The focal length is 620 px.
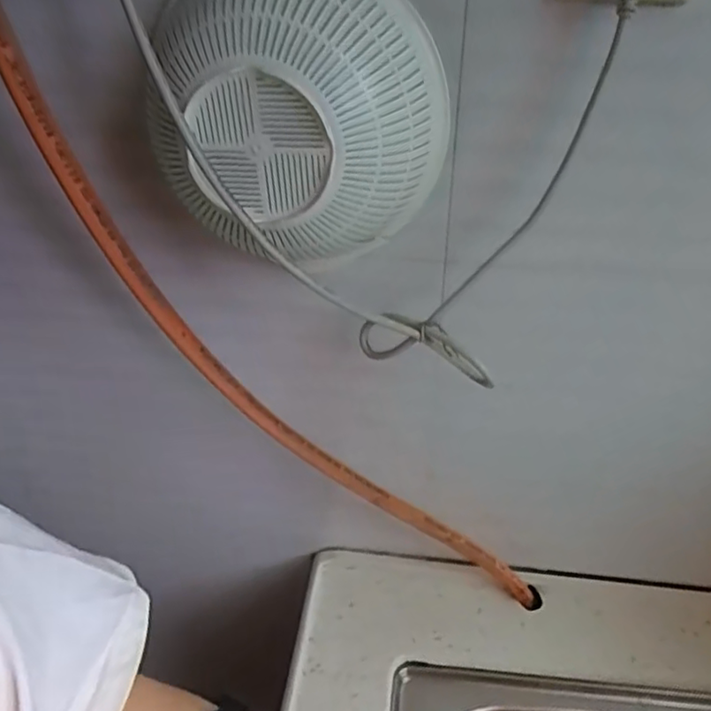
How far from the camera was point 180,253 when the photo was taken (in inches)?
20.28

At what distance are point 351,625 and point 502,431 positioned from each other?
0.26 metres

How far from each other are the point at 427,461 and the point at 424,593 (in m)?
0.16

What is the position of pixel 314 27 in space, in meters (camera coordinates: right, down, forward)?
(-0.022, -0.181, 0.331)

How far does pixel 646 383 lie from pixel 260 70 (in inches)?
16.27

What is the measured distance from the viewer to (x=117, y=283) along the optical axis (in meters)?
0.54

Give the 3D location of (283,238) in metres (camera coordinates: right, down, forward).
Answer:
(-0.047, -0.077, 0.402)

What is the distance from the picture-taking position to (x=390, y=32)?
356 millimetres

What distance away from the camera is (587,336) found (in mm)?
509

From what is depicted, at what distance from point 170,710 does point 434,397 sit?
1.040 feet

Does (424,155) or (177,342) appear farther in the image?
(177,342)

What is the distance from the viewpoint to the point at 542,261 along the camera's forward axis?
452 mm

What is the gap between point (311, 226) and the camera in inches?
15.23

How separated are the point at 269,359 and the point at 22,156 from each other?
255mm

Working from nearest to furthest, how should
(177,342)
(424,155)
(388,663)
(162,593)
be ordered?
(424,155)
(177,342)
(388,663)
(162,593)

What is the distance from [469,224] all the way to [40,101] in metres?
0.30

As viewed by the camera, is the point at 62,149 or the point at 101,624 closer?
the point at 101,624

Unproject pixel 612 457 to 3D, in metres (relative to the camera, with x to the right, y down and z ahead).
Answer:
(0.249, 0.098, 0.590)

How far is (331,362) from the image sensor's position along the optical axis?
0.57 metres

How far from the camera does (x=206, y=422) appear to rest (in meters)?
0.62

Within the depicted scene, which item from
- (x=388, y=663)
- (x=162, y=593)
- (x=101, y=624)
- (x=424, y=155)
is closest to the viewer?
(x=101, y=624)

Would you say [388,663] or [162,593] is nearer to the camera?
[388,663]

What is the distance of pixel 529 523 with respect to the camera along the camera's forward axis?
65.2 cm
